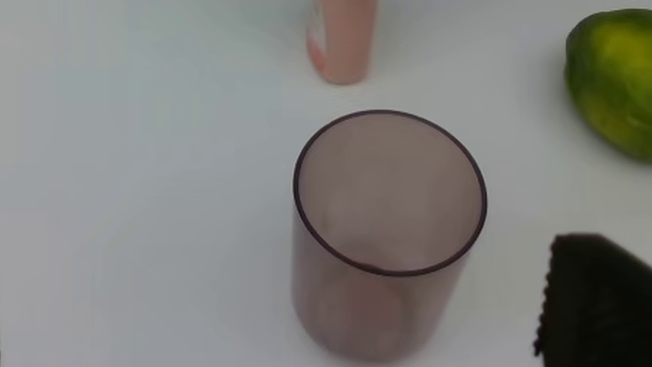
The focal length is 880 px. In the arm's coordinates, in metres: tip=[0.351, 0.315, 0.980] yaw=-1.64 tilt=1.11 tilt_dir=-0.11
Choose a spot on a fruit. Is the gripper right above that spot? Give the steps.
Fruit: at (633, 75)
Spot straight below the gripper: below the image
Gap right in the image ≈ 0.194 m
Gap up in the image ≈ 0.200 m
Image right, in the arm's axes = (cos(yaw), sin(yaw)) = (cos(-1.64), sin(-1.64)) = (-0.069, -0.998)
Image up, in the arm's axes = (-sin(yaw), cos(yaw)) = (0.998, -0.069)
Move = gap right × image right + gap up × image up = 0.194 × (-0.069, -0.998) + 0.200 × (0.998, -0.069) = (0.186, -0.207) m
Goal = tip + move = (0.351, 0.315) + (0.186, -0.207) = (0.537, 0.108) m
Length of the move = √(0.186² + (-0.207)²) = 0.278 m
Lined up (within 0.02 m)? 0.278 ≥ 0.02, so no
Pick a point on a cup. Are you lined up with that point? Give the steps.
Cup: at (389, 192)
Spot straight below the gripper: below the image
Gap right in the image ≈ 0.074 m
Gap up in the image ≈ 0.137 m
Image right, in the arm's axes = (cos(yaw), sin(yaw)) = (cos(-1.64), sin(-1.64)) = (-0.069, -0.998)
Image up, in the arm's axes = (-sin(yaw), cos(yaw)) = (0.998, -0.069)
Move = gap right × image right + gap up × image up = 0.074 × (-0.069, -0.998) + 0.137 × (0.998, -0.069) = (0.132, -0.083) m
Goal = tip + move = (0.351, 0.315) + (0.132, -0.083) = (0.483, 0.232) m
Length of the move = √(0.132² + (-0.083)²) = 0.156 m
Lined up (within 0.02 m)? 0.156 ≥ 0.02, so no
